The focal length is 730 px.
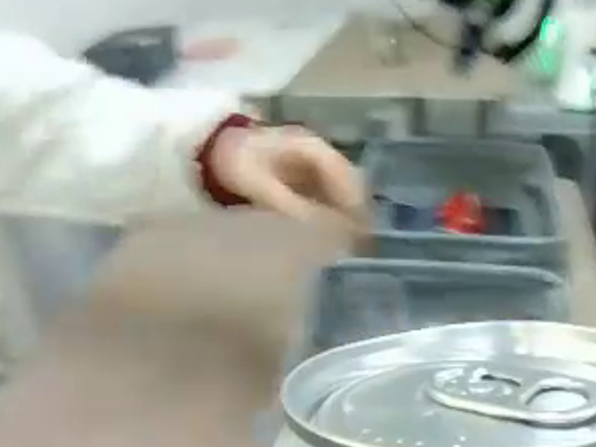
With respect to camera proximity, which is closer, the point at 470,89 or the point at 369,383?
the point at 369,383

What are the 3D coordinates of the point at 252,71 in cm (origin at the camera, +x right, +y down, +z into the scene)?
(-12.3, -40.1, 189.9)

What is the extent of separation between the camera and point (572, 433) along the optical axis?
0.088 metres

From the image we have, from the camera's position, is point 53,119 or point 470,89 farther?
point 470,89

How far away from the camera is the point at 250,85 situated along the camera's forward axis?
1763 millimetres

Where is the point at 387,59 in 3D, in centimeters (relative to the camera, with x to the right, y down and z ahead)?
(23.7, -45.3, 195.9)

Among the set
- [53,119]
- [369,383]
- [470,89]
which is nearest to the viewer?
[369,383]

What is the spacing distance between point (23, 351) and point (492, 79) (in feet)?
4.728

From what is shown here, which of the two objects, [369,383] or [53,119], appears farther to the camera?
[53,119]

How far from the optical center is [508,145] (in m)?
0.909

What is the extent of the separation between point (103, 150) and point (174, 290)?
0.196 meters

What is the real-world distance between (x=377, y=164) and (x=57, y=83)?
445 millimetres

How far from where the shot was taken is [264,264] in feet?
2.626

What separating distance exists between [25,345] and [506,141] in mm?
625

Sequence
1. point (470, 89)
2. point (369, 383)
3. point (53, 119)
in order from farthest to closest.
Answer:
point (470, 89), point (53, 119), point (369, 383)

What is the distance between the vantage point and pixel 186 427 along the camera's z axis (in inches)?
22.39

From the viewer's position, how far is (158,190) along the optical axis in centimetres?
62.9

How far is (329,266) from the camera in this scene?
641 mm

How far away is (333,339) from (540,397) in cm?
52.7

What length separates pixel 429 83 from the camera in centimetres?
175.8

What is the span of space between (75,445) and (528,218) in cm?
57.8

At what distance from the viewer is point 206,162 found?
1.986ft

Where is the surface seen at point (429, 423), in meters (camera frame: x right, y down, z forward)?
(0.018, 0.027, 0.096)
